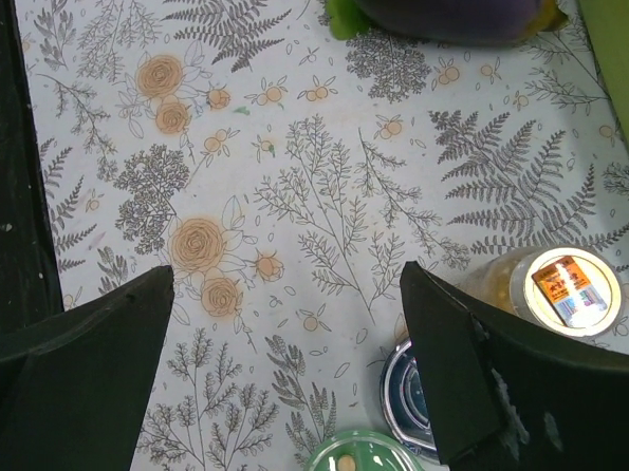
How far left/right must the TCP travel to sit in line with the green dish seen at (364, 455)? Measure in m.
Right 0.044 m
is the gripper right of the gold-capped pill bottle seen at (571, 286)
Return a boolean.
False
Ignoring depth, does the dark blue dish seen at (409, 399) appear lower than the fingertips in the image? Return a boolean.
True
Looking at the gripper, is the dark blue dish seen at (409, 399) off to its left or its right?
Right
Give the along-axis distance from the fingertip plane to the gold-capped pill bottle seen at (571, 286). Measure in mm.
About 7 mm
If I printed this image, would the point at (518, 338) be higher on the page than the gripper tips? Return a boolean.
False
